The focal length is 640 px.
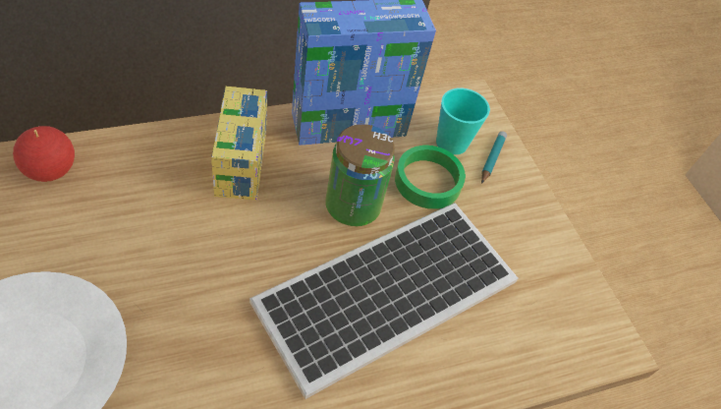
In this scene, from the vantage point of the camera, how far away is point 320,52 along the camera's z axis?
765mm

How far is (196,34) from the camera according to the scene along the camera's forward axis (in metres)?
1.084

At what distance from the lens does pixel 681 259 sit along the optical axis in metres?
1.802

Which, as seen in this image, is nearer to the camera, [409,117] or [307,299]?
[307,299]

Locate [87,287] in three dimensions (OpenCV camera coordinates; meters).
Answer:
(-0.302, 0.092, 0.705)

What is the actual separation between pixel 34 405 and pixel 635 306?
1.480 meters

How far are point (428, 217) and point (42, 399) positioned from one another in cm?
48.5

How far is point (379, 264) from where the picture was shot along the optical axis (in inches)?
30.49

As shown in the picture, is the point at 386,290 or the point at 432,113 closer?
the point at 386,290

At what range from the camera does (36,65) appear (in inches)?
40.65

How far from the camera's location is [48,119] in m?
1.128

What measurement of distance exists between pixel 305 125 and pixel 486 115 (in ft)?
0.800

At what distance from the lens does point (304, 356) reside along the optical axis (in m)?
0.693

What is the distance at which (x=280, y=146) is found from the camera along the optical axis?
88.7 cm

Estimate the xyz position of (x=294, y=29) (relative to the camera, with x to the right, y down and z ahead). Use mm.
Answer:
(-119, -312, 1142)

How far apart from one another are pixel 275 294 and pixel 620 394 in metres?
1.123
